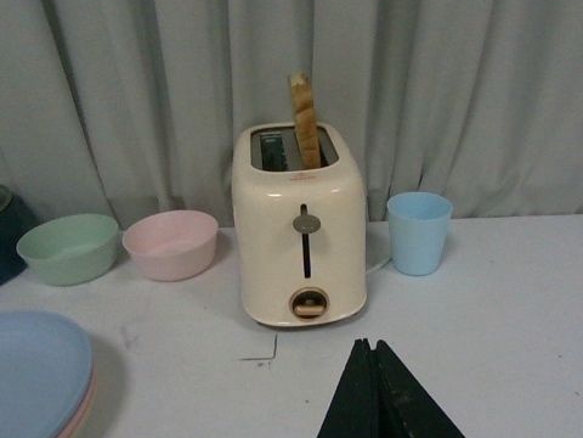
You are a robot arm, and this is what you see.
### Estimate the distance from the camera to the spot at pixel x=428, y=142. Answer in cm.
about 62.7 centimeters

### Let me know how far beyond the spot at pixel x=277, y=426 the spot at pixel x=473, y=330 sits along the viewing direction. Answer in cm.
about 9.7 centimeters

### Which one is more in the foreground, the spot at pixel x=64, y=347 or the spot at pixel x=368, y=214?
the spot at pixel x=64, y=347

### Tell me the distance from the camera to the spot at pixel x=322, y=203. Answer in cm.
about 43.7 centimeters

